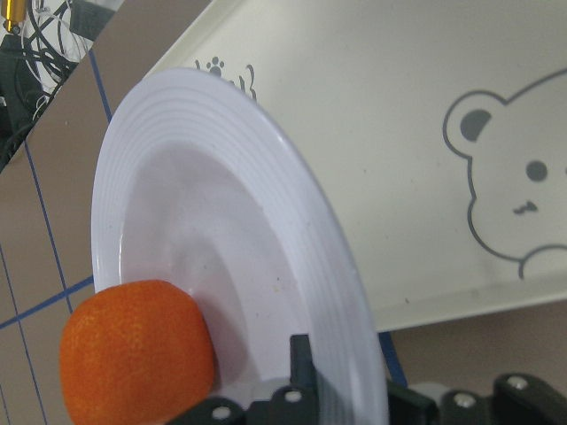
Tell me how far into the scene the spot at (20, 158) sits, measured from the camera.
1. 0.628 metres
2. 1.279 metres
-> 1
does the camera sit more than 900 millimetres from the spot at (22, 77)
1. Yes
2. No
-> 2
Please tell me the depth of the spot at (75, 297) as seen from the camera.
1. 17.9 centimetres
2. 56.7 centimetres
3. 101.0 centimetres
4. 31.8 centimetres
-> 2
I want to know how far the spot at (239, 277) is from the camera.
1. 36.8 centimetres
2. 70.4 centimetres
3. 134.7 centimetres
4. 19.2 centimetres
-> 4
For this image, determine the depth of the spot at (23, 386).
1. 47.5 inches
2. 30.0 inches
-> 2
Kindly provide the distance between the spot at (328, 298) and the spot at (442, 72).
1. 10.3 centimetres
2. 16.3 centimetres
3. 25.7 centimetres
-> 2
